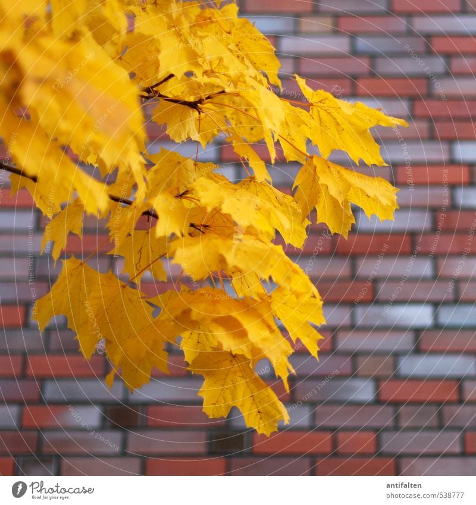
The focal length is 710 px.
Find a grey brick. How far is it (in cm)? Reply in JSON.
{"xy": [394, 315], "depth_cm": 219.1}
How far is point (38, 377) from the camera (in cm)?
216.3
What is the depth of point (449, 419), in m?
2.15
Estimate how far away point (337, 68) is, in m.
2.20
